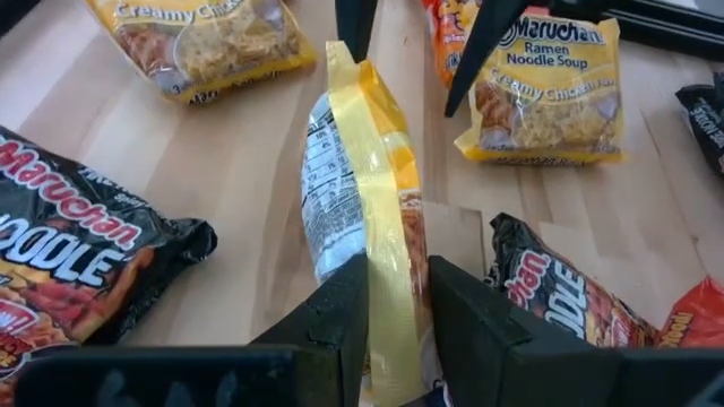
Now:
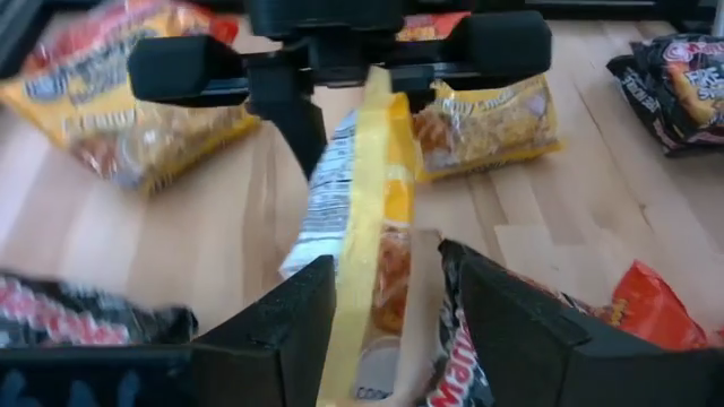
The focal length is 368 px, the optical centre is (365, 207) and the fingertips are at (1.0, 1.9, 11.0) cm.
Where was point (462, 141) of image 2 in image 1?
[523, 126]
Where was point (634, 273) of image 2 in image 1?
[705, 288]
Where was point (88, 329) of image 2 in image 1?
[100, 220]
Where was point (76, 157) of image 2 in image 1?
[122, 45]
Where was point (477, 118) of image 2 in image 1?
[545, 106]
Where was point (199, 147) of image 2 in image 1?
[250, 69]
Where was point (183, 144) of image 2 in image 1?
[235, 60]
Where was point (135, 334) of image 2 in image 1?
[150, 235]
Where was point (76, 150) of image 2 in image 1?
[124, 38]
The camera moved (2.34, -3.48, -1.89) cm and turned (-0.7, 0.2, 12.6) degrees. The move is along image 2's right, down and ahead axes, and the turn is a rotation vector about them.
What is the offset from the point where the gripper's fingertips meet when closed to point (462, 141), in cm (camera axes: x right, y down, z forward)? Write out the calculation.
Match in image 1: (523, 126)
Lens distortion: small
Corrected for the turn = (523, 126) rotated by (0.7, -0.2, -12.6) degrees = (500, 89)
Parallax in y = 89 - 141 = -52 px
Pixels from centre = 89 - 207 = -118 px
Depth = (focal length × move down - pixels from centre × move ahead) / parallax = (368 × (-3.48) - (-118) × (-1.89)) / (-52) = (-1280.64 - 223.02) / (-52) = -1503.66 / (-52) = 28.9 cm
Right of the camera = (x - centre x) × depth / focal length = (462 - 365) × 28.9 / 368 = 7.6 cm
Down from the camera = (y - centre y) × depth / focal length = (141 - 207) × 28.9 / 368 = -5.2 cm
Offset = (right, down, depth) - fingertips = (7.6, -5.2, 28.9) - (1.0, 1.9, 11.0) = (6.6, -7.1, 17.9) cm
Would closing now pinch that exact spot? no
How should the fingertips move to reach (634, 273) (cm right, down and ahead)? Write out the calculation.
Match in image 1: (705, 288)
Lens distortion: small
Corrected for the turn = (705, 288) rotated by (0.7, -0.2, -12.6) degrees = (711, 208)
Parallax in x = 711 - 634 = 77 px
Pixels from centre = 711 - 365 = 346 px
Depth = (focal length × move right - pixels from centre × move ahead) / parallax = (368 × 2.34 - 346 × (-1.89)) / 77 = (861.12 - (-653.94)) / 77 = 1515.06 / 77 = 19.7 cm
Right of the camera ≈ 14.6 cm
Down from the camera ≈ 3.6 cm
Offset = (right, down, depth) - fingertips = (14.6, 3.6, 19.7) - (1.0, 1.9, 11.0) = (13.6, 1.7, 8.7) cm
Would closing now pinch that exact spot? no
